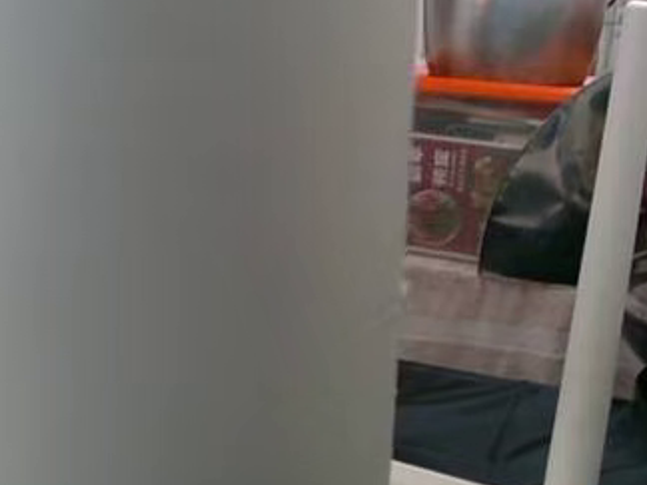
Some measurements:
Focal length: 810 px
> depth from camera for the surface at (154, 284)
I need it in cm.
Looks like 5.4 cm.
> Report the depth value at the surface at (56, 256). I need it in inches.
It's roughly 2.1 in from the lens.
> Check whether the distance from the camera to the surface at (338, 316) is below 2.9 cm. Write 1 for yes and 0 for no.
0
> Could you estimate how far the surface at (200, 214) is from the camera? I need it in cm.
That's 5.3 cm.
